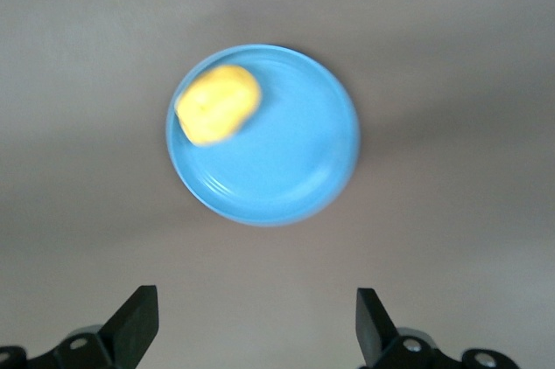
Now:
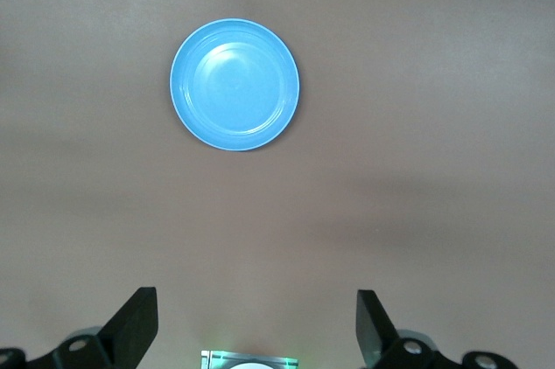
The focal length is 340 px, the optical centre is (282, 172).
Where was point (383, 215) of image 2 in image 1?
[518, 226]
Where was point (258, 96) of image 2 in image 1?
[297, 140]
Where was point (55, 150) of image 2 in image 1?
[86, 282]
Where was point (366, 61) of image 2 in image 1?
[437, 31]
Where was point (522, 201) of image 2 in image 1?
out of view
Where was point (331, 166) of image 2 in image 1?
[426, 191]
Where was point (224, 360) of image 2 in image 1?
out of view
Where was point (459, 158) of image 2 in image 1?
out of view
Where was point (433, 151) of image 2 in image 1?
out of view
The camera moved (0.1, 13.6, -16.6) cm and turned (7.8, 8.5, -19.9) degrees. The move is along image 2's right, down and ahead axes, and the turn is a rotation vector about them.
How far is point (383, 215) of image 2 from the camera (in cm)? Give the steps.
In image 1: (518, 226)
Lens distortion: small
With the camera's turn undone = (518, 226) rotated by (-7.8, -8.5, 19.9) degrees = (421, 335)
Shift in y = 335 - 215 = 120 px
Pixels from centre = 335 - 172 = 163 px
Depth = (focal length * move down - pixels from centre * move ahead) / shift = (340 * 13.6 - 163 * (-16.6)) / 120 = (4624 - (-2705.8)) / 120 = 7329.8 / 120 = 61.1 cm
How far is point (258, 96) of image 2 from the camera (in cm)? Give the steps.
In image 1: (297, 140)
Lens distortion: small
With the camera's turn undone = (297, 140) rotated by (-7.8, -8.5, 19.9) degrees = (249, 184)
Shift in y = 184 - 96 = 88 px
Pixels from centre = 184 - 172 = 12 px
Depth = (focal length * move down - pixels from centre * move ahead) / shift = (340 * 13.6 - 12 * (-16.6)) / 88 = (4624 - (-199.2)) / 88 = 4823.2 / 88 = 54.8 cm
